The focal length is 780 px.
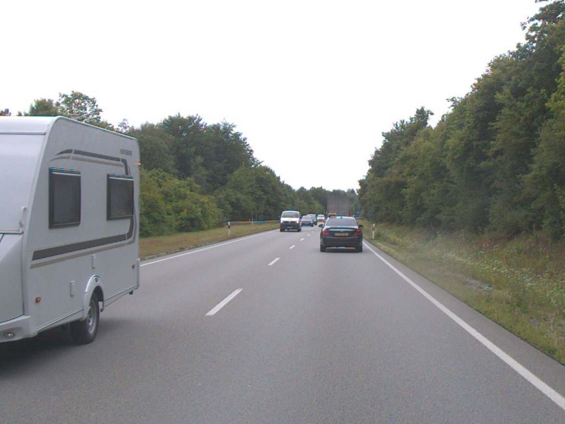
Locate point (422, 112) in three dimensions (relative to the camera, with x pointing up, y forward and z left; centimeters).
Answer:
(968, 7841, -1428)

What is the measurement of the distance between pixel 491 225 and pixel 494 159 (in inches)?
129

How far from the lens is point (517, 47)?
27379 mm

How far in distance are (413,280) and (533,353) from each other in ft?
32.9

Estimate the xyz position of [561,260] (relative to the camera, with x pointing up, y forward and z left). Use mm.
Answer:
(-1346, 22143, -8183)

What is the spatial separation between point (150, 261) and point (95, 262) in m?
2.84

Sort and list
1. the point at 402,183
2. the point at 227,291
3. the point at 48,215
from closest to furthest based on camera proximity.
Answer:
the point at 48,215
the point at 227,291
the point at 402,183

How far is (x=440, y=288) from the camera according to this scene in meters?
16.7

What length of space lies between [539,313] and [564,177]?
517 inches

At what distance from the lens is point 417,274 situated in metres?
20.7

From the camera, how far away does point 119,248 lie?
1041 centimetres

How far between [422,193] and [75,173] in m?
46.6

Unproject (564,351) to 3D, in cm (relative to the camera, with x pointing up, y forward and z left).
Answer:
(-149, 846, -315)

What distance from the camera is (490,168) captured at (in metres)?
31.4

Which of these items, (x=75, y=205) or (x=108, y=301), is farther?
(x=108, y=301)

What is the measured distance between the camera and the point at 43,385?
7126mm

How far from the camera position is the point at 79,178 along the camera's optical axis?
906cm

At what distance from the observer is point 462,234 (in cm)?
3993

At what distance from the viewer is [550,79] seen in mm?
27504

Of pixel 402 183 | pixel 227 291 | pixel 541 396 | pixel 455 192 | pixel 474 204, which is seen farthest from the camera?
pixel 402 183

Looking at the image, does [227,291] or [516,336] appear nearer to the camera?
[516,336]

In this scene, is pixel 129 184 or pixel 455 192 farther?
pixel 455 192

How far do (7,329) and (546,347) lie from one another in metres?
6.12
